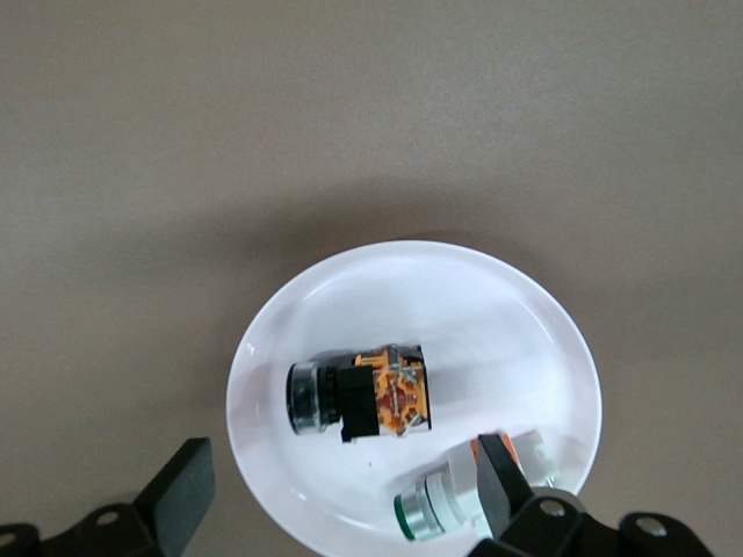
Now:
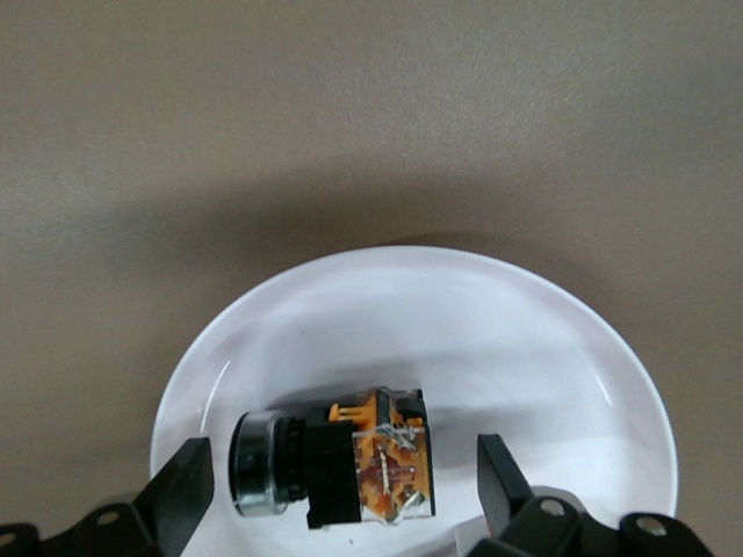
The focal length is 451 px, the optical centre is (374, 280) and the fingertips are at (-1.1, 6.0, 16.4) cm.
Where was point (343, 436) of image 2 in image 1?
[366, 375]
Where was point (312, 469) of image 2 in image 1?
[345, 398]
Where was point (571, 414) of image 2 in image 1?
[530, 363]
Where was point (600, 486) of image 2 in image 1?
[553, 415]
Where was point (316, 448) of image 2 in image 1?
[347, 383]
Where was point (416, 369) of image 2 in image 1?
[416, 330]
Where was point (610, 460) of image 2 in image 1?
[559, 395]
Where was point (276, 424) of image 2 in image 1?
[317, 370]
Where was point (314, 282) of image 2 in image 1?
[341, 269]
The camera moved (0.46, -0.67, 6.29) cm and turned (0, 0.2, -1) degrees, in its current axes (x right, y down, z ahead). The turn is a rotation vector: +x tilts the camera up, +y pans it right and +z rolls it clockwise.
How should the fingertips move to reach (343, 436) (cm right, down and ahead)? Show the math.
Match in image 1: (366, 375)
Lens distortion: small
Corrected for the turn = (366, 375) rotated by (0, -0.2, 1) degrees = (363, 375)
Disparity in y = 375 - 436 = -61 px
Pixels from centre = 375 - 280 = 95 px
Depth = (focal length · move down - pixels from centre · move ahead) / disparity = (451 · (-0.67) - 95 · 6.29) / (-61) = (-302.17 - 597.55) / (-61) = -899.72 / (-61) = 14.7 cm
Right of the camera = (x - centre x) · depth / focal length = (343 - 374) · 14.7 / 451 = -1.0 cm
Down from the camera = (y - centre y) · depth / focal length = (436 - 280) · 14.7 / 451 = 5.1 cm
From the fingertips = (right, down, depth) - fingertips = (-1.0, 5.1, 14.7) - (-1.1, 6.0, 16.4) = (0.1, -0.9, -1.7) cm
Between the fingers? yes
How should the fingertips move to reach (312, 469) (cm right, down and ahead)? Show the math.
Match in image 1: (345, 398)
Lens distortion: small
Corrected for the turn = (345, 398) rotated by (0, -0.2, 1) degrees = (341, 397)
Disparity in y = 397 - 469 = -72 px
Pixels from centre = 397 - 280 = 117 px
Depth = (focal length · move down - pixels from centre · move ahead) / disparity = (451 · (-0.67) - 117 · 6.29) / (-72) = (-302.17 - 735.93) / (-72) = -1038.1 / (-72) = 14.4 cm
Right of the camera = (x - centre x) · depth / focal length = (312 - 374) · 14.4 / 451 = -2.0 cm
Down from the camera = (y - centre y) · depth / focal length = (469 - 280) · 14.4 / 451 = 6.0 cm
From the fingertips = (right, down, depth) - fingertips = (-2.0, 6.0, 14.4) - (-1.1, 6.0, 16.4) = (-0.9, 0.0, -2.0) cm
Between the fingers? yes
